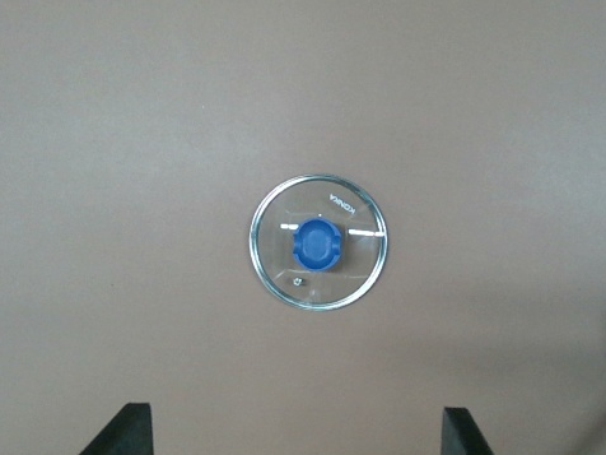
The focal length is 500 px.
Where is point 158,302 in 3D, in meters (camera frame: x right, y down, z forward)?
(-0.186, 0.098, 0.644)

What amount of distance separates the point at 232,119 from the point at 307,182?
0.123 metres

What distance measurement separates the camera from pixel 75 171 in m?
0.644

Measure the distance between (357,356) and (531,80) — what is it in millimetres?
407

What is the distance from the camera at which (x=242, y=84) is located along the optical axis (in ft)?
2.049

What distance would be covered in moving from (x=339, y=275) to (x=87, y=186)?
341 mm

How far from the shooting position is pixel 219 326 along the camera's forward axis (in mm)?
639

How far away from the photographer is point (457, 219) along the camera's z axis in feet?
2.008

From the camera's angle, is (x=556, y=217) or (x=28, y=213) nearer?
(x=556, y=217)

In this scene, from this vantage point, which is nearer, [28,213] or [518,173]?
[518,173]

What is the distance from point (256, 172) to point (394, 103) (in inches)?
7.52

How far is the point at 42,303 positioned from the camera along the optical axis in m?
0.655

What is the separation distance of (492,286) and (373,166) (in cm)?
21.4

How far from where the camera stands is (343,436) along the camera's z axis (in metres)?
0.633

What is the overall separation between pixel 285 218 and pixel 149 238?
17.7cm

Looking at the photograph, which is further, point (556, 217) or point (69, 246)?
point (69, 246)

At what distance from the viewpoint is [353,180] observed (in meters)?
0.620

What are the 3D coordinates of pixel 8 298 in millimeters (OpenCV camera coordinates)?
(-385, 94, 658)

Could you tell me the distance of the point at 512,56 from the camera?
0.600 meters

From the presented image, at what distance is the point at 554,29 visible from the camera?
595 millimetres

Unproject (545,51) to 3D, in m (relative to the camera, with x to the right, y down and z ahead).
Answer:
(0.298, -0.216, 0.597)
